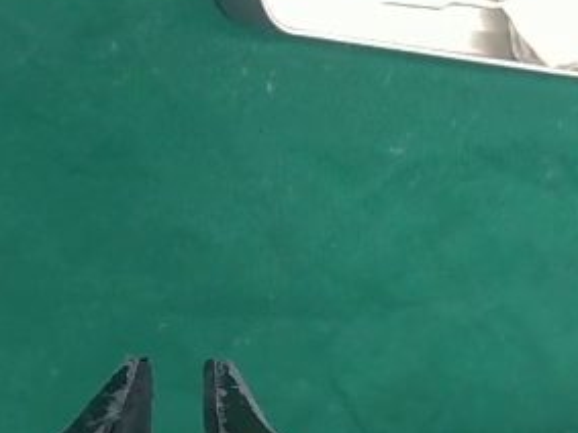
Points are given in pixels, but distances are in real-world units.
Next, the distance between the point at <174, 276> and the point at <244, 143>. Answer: It's about 5.0 cm.
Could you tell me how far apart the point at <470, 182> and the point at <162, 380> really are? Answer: Just about 14.3 cm.
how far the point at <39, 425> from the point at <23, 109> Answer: I'd say 10.6 cm.
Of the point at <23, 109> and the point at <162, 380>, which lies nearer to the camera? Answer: The point at <23, 109> is closer to the camera.
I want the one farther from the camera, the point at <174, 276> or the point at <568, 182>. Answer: It's the point at <568, 182>.
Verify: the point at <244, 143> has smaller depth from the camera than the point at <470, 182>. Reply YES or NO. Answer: YES
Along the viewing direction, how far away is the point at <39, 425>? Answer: It's roughly 25.6 cm from the lens.
